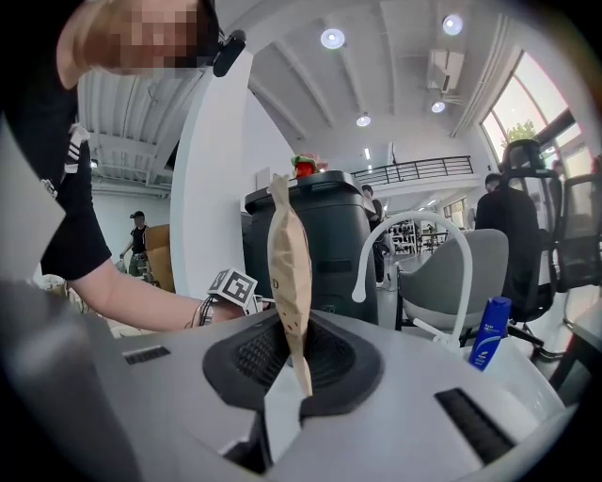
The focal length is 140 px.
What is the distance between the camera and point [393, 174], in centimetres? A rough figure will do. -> 471
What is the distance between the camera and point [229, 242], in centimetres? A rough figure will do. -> 53
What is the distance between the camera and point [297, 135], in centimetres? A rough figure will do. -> 508
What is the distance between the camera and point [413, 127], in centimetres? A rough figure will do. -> 354
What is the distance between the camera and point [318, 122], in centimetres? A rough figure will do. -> 455
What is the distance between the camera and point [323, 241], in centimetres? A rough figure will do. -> 50
